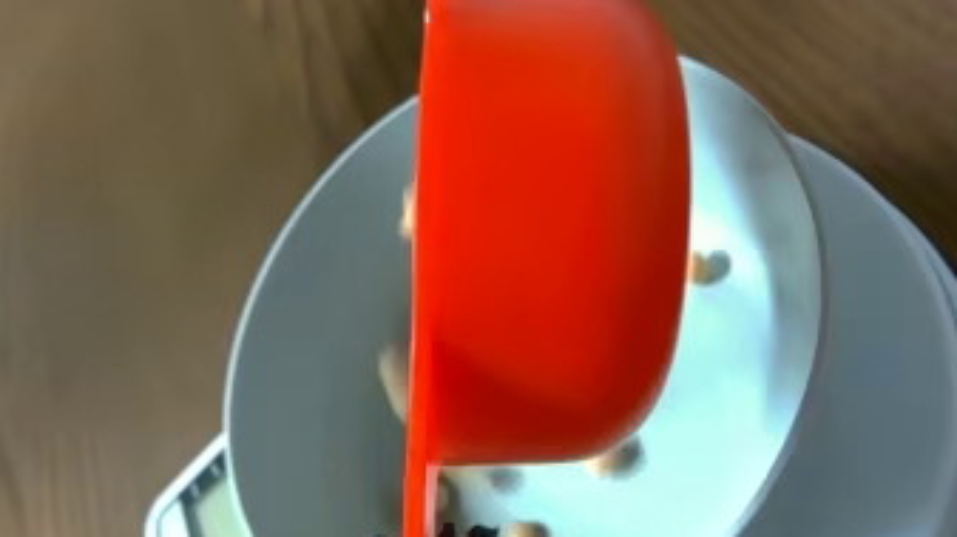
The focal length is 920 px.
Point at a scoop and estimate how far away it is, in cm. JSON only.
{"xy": [552, 146], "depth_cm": 9.7}
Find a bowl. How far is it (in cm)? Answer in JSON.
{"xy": [640, 535], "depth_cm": 16.9}
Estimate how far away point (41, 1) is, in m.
0.586
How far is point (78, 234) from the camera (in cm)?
43.4
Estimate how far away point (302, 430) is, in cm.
20.1
